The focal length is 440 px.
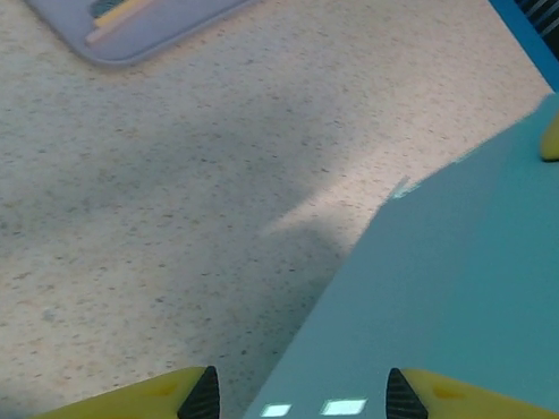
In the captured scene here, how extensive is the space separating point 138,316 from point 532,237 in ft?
0.87

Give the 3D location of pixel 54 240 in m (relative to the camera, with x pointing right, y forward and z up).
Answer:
(-0.160, 0.319, -0.023)

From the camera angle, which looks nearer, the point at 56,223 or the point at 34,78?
the point at 56,223

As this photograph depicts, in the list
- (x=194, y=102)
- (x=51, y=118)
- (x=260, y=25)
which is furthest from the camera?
(x=260, y=25)

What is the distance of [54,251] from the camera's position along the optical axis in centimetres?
31.6

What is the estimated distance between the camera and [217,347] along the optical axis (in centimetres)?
32.7

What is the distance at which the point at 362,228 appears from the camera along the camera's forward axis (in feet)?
1.33

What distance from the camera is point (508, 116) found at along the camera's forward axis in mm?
537

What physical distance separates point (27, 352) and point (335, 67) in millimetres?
377

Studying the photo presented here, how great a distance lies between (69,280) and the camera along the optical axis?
0.31 m

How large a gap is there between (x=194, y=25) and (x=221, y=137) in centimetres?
11.6

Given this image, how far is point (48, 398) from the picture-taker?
28.2 cm

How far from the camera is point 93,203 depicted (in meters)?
0.34

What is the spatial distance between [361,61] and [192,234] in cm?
27.5

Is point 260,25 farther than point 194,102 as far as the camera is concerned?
Yes

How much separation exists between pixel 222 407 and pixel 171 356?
0.171 ft

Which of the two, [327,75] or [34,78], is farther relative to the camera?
[327,75]

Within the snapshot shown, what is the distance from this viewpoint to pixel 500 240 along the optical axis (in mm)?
145

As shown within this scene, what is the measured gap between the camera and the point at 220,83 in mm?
415

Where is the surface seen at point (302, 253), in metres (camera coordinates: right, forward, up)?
(0.020, 0.378, -0.038)

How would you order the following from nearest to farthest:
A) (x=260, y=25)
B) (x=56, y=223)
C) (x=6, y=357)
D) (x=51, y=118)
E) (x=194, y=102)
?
(x=6, y=357)
(x=56, y=223)
(x=51, y=118)
(x=194, y=102)
(x=260, y=25)

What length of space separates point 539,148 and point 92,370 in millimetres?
293

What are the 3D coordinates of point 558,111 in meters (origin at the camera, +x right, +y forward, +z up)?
(0.116, 0.179, 0.041)
